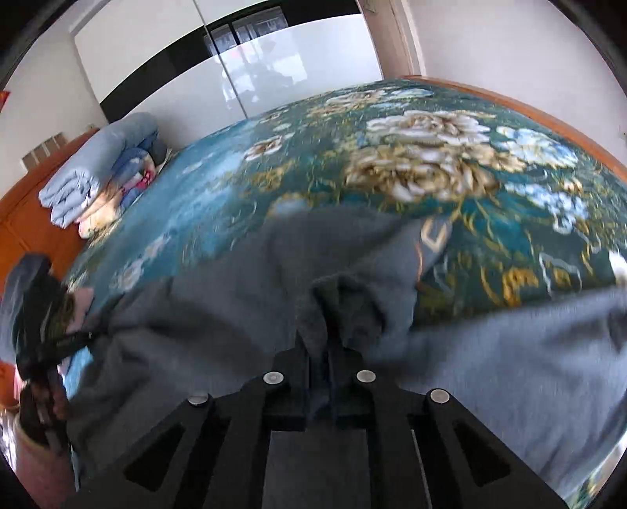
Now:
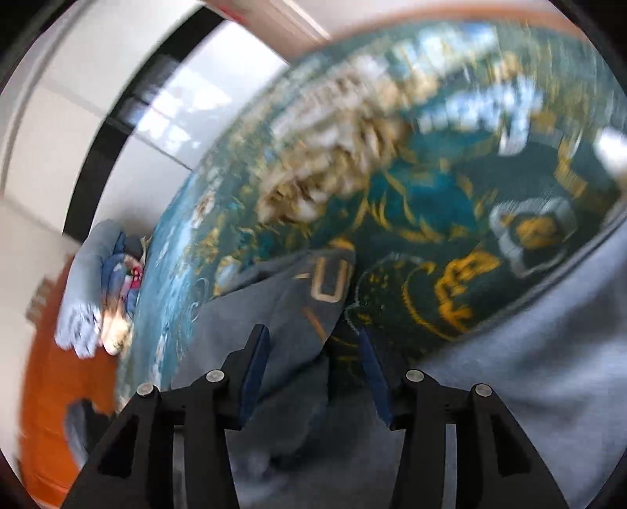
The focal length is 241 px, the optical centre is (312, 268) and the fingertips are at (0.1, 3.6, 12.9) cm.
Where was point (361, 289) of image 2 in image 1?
[449, 259]
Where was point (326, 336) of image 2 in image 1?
[420, 276]
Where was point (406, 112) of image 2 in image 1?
[497, 175]
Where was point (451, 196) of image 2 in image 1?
[520, 236]
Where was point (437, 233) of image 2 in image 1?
[507, 250]
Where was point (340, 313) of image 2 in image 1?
[431, 265]
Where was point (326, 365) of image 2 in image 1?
[415, 295]
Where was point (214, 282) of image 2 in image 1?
[269, 208]
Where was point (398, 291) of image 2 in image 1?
[478, 271]
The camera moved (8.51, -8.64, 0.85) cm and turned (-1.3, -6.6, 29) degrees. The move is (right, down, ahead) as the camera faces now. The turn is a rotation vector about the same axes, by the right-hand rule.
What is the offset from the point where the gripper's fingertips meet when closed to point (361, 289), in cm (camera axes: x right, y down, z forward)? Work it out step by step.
Same point in image 1: (449, 259)
Lens distortion: too large to triangulate
Depth ≈ 16.1 cm
Right of the camera = (x - centre x) * depth / focal length = (361 - 312) * 16.1 / 241 = 3.3 cm
Down from the camera = (y - centre y) * depth / focal length = (289 - 268) * 16.1 / 241 = 1.4 cm
From the fingertips = (right, down, depth) - fingertips = (3.3, 1.4, 16.1) - (0.1, 3.6, 12.9) = (3.2, -2.2, 3.2) cm
Would closing now pinch that exact spot? no
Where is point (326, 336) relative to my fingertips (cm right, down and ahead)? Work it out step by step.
Same point in image 1: (420, 276)
Lens distortion: small
With the camera's turn undone = (420, 276) rotated by (1.3, 6.6, -29) degrees = (443, 207)
Parallax in y = 207 - 336 = -129 px
Pixels from centre = 207 - 268 = -61 px
Depth = (focal length * move down - pixels from centre * move ahead) / parallax = (241 * (-8.64) - (-61) * 0.85) / (-129) = (-2082.24 - (-51.85)) / (-129) = -2030.39 / (-129) = 15.7 cm
Right of the camera ≈ 1.0 cm
Down from the camera ≈ 4.6 cm
From the fingertips = (right, down, depth) - fingertips = (1.0, 4.6, 15.7) - (0.1, 3.6, 12.9) = (0.9, 1.0, 2.8) cm
Would closing now pinch that exact spot? no
